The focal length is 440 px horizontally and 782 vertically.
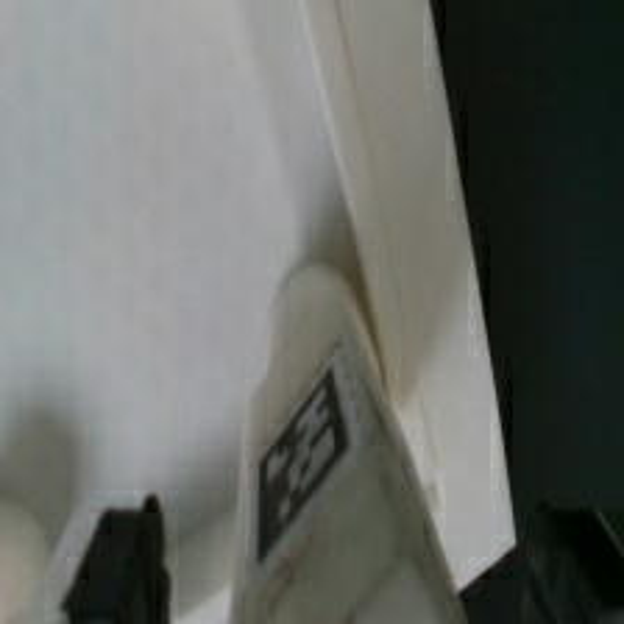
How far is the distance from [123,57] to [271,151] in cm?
4.3

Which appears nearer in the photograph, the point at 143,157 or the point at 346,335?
the point at 346,335

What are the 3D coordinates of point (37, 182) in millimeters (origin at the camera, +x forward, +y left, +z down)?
(127, 80, -20)

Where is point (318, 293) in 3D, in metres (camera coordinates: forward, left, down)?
(0.124, -0.001, -0.002)

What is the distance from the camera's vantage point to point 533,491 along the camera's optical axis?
16.4cm

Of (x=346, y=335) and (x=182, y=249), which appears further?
(x=182, y=249)

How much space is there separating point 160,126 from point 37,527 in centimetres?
8.6

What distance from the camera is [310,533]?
0.069 m

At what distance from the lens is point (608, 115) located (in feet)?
0.464

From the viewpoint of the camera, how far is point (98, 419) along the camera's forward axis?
5.56 inches

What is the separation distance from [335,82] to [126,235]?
69mm

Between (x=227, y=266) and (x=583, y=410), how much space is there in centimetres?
13.0

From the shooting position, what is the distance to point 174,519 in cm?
15.0

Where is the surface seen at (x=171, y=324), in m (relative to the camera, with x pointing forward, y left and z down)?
(0.138, 0.045, 0.003)

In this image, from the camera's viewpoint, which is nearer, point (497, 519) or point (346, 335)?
point (346, 335)

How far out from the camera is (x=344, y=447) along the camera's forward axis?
0.245ft

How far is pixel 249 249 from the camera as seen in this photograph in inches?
5.34

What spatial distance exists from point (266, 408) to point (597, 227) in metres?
0.118

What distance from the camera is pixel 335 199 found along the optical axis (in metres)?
0.135

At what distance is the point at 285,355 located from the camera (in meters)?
0.115
